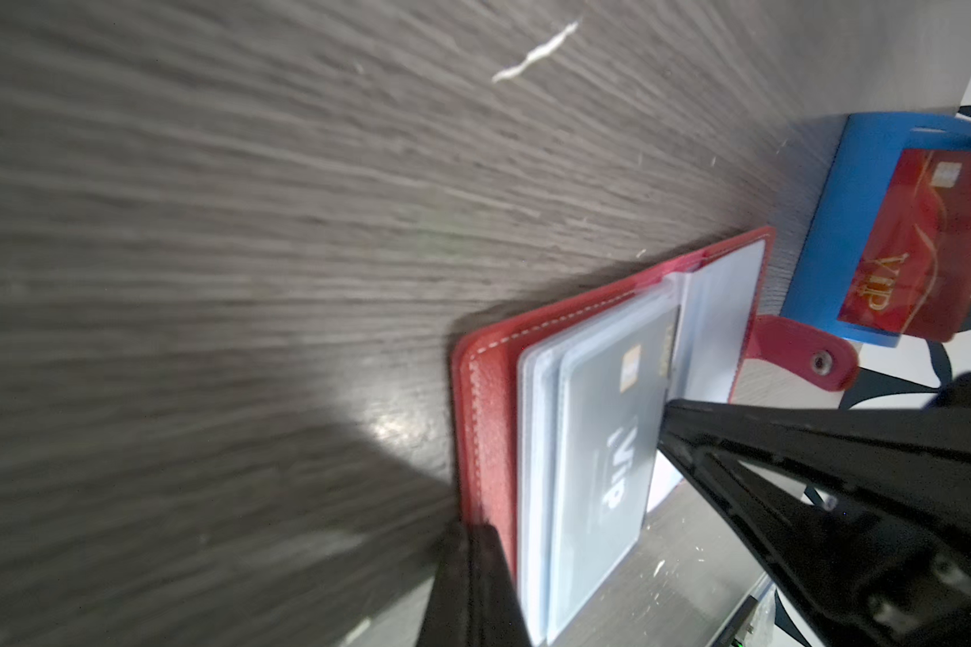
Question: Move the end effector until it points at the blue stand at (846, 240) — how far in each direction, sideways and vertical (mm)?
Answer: 198 mm right and 40 mm up in the tool frame.

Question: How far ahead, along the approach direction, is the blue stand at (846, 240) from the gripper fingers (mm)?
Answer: Something like 133 mm.

